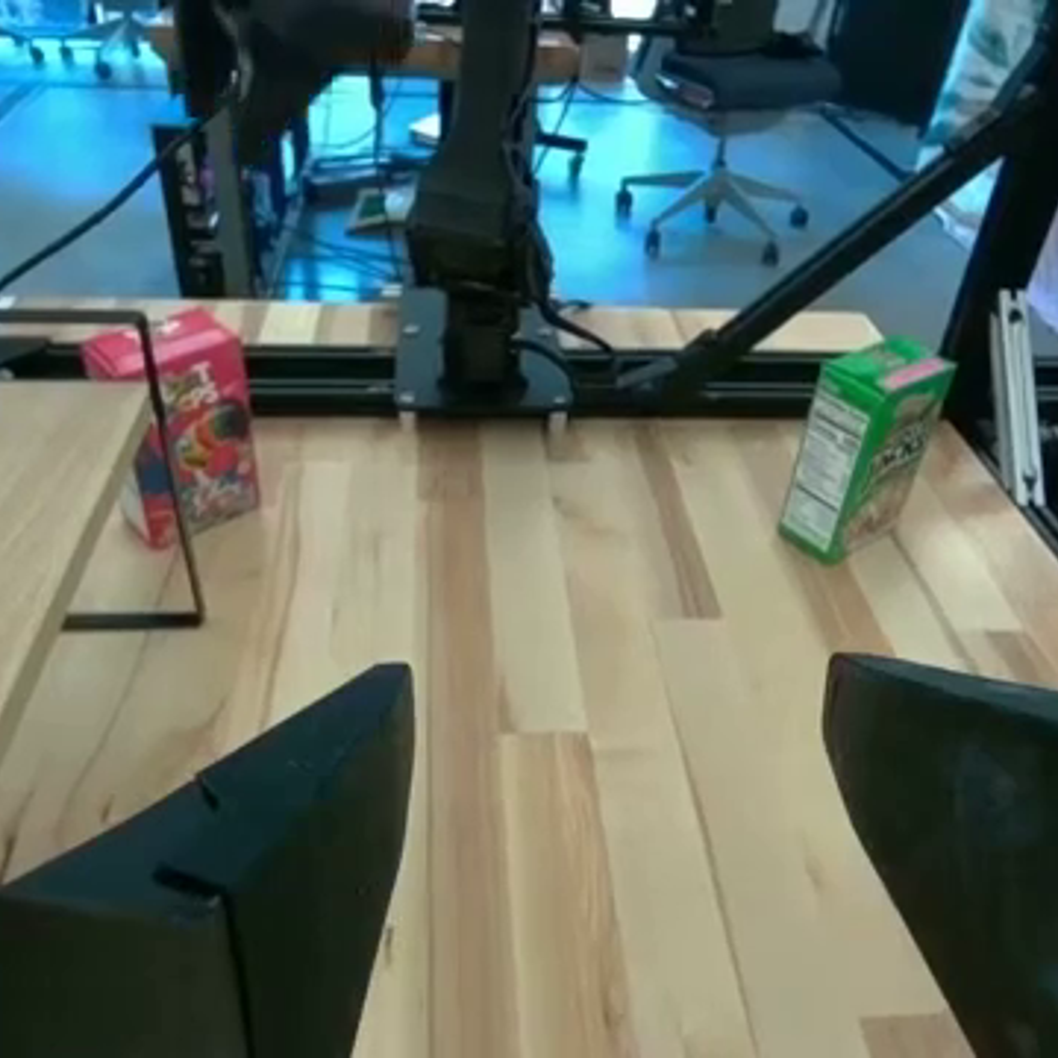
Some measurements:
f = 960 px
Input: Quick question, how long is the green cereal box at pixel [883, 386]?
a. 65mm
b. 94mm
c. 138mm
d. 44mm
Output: c.
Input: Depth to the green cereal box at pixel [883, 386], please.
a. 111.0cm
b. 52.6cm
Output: b.
